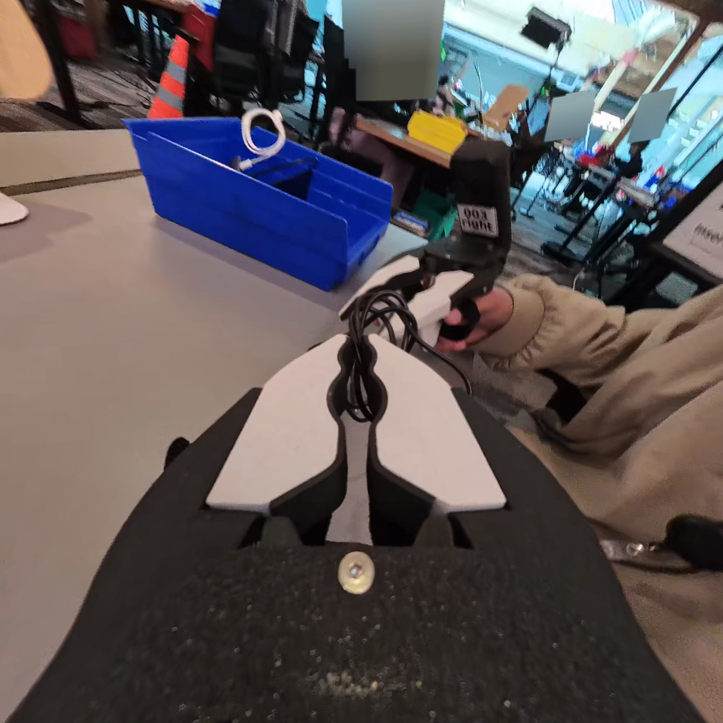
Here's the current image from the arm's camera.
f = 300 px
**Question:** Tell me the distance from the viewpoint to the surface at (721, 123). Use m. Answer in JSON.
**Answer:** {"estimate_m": 3.402}

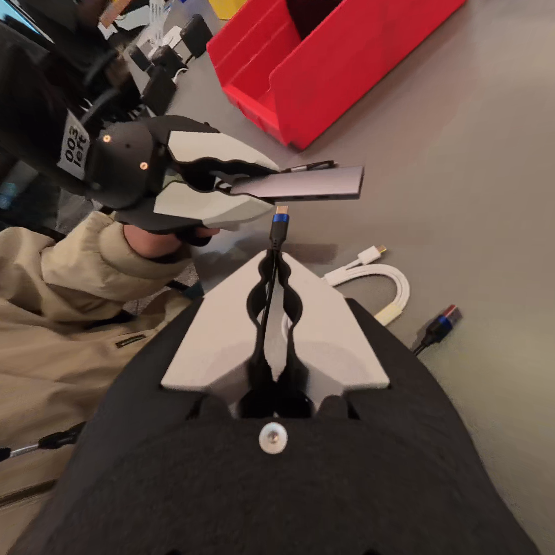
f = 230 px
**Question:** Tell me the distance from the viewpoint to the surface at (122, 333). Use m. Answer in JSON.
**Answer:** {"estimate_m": 0.333}

